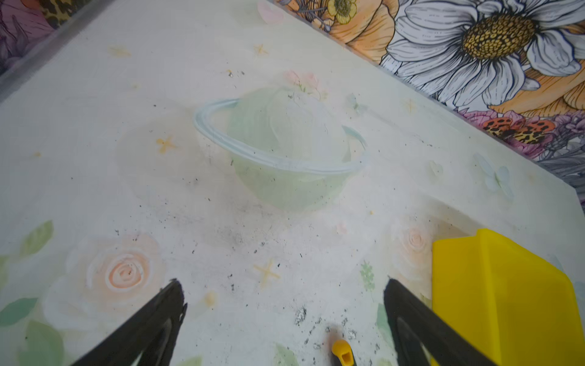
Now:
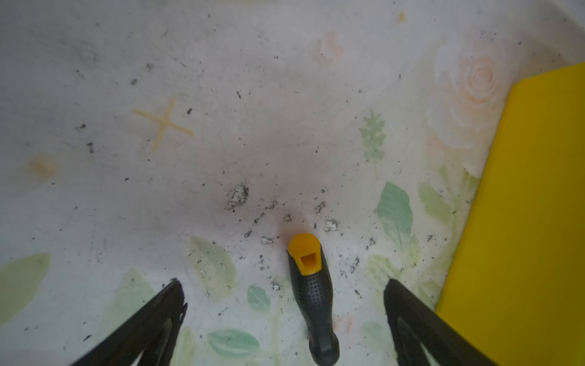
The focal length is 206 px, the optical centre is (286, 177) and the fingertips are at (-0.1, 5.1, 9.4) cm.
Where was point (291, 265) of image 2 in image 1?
[333, 364]
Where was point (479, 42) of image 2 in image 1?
[409, 221]
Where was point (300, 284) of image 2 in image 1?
out of view
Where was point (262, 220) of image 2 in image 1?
[313, 331]
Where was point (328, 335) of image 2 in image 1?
out of view
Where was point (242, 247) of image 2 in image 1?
[303, 352]
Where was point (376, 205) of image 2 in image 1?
[375, 319]
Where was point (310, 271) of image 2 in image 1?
[348, 364]
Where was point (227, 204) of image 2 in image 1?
[295, 320]
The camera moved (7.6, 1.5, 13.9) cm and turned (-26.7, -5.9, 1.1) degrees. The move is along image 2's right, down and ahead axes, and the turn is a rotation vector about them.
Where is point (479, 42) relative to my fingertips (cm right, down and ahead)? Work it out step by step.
Match in image 1: (409, 221)
Lens distortion: small, but non-square pixels can throw off triangulation
Depth by eye ~ 16.8 cm
Right of the camera ~ 15.9 cm
Down from the camera ~ -10.3 cm
From the fingertips = (right, down, depth) - fingertips = (15.9, -10.3, 16.8) - (-0.1, 5.1, 9.4) = (16.0, -15.4, 7.4) cm
If I closed now, would that point be between the fingertips? no
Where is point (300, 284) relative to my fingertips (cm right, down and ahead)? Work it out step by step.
Match in image 1: out of view, so can't triangulate
Depth by eye ~ 12.4 cm
Right of the camera ~ 0.9 cm
Down from the camera ~ 6.1 cm
From the fingertips = (right, down, depth) - fingertips = (0.9, 6.1, 12.4) - (-0.1, 5.1, 9.4) = (1.0, 1.0, 3.0) cm
If I closed now, would that point be between the fingertips? no
